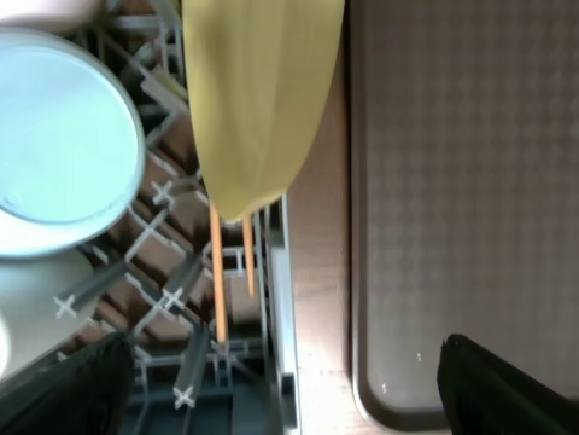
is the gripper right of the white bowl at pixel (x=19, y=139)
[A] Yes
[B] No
A
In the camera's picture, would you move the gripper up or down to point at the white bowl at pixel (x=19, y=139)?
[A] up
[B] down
A
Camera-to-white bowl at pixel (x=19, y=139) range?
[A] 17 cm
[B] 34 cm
A
